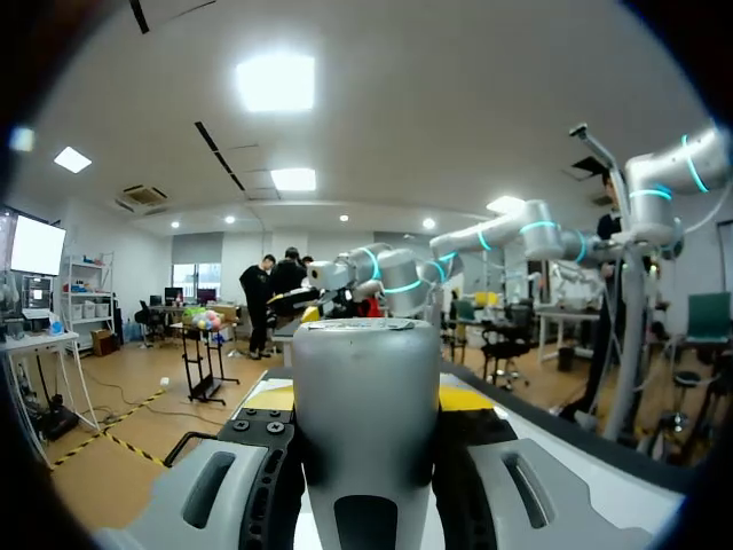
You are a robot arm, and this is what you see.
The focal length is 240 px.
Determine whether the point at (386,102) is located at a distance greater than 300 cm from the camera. no
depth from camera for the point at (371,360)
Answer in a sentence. The point at (371,360) sits 7 cm from the camera.
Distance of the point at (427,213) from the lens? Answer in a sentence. The picture puts the point at (427,213) at a depth of 449 cm.
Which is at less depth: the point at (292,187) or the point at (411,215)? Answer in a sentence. Checking the point at (292,187) against the point at (411,215), the one with less depth is the point at (292,187).
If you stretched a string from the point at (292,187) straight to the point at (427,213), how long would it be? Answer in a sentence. The straight-line distance between the point at (292,187) and the point at (427,213) is 257 cm.
